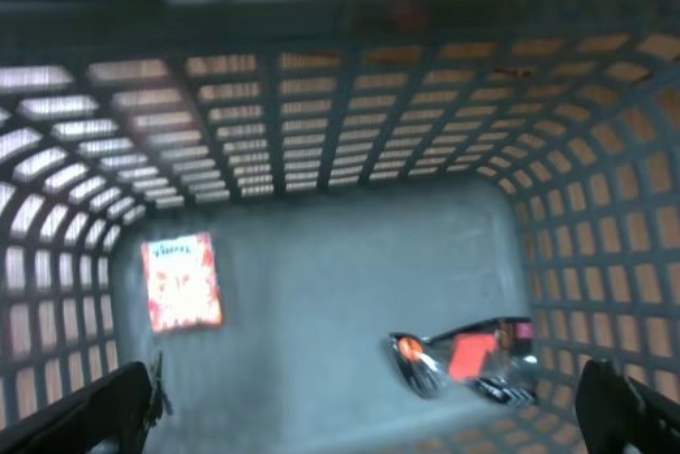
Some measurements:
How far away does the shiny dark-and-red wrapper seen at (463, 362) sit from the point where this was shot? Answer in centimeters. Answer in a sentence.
The camera is separated from the shiny dark-and-red wrapper seen at (463, 362) by 38.6 cm.
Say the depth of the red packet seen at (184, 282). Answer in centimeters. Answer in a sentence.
From the lens, the red packet seen at (184, 282) is about 32.2 cm away.
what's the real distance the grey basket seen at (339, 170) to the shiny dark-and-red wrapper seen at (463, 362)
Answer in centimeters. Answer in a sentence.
The grey basket seen at (339, 170) and the shiny dark-and-red wrapper seen at (463, 362) are 20.6 cm apart.
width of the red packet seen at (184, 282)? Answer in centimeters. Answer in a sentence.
For the red packet seen at (184, 282), the width is 5.1 cm.
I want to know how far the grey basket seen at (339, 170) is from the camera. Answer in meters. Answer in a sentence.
The distance from the camera to the grey basket seen at (339, 170) is 0.336 m.
